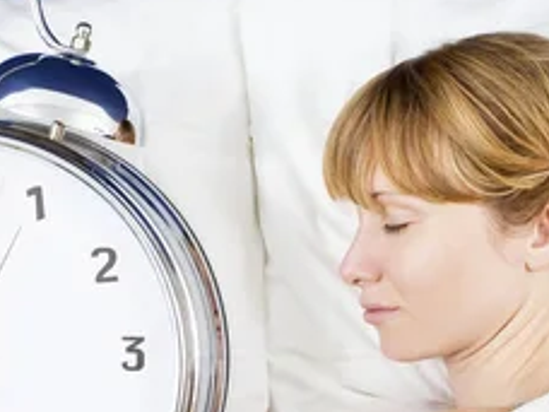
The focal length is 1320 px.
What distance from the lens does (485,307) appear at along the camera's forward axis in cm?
113

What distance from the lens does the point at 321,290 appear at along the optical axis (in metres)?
1.30

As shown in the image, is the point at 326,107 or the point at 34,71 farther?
the point at 326,107

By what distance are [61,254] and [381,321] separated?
0.28 meters

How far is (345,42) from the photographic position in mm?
1332

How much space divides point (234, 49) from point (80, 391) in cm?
43

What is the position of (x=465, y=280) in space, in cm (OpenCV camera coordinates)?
(16, 6, 113)

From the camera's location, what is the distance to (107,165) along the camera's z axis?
1118mm

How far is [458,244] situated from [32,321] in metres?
0.36

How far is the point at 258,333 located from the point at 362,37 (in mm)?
313

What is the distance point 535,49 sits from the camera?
3.85 ft

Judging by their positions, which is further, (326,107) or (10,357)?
(326,107)

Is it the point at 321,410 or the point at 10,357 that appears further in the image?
the point at 321,410

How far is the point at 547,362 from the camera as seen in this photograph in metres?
1.16

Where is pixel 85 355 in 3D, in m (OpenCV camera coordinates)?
(-0.16, 0.12, 1.08)

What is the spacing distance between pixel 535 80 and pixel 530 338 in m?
0.22

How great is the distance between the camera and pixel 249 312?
1275mm

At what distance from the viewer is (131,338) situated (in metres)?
1.09

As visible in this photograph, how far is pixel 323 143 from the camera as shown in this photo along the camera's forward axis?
131 cm

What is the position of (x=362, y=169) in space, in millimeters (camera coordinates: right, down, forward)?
(77, -31, 1167)

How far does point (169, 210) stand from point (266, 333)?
24cm
